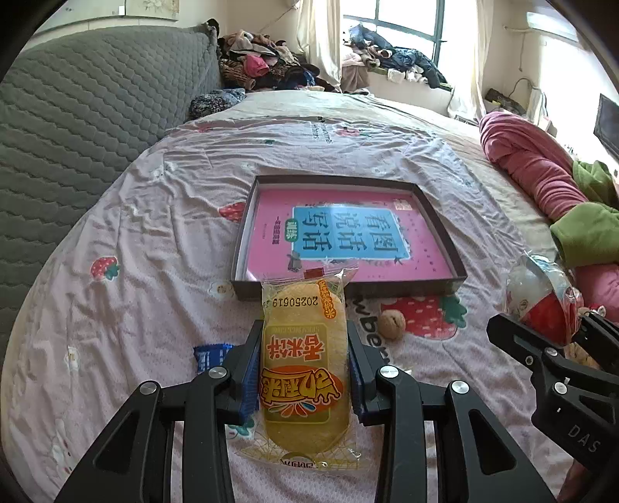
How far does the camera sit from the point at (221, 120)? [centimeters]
66.3 centimeters
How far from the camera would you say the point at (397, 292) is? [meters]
0.276 meters
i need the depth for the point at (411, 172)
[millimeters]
476 millimeters
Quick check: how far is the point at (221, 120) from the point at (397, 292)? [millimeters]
760 millimeters
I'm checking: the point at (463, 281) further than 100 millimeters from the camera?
Yes
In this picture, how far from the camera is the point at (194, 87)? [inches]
33.7 inches
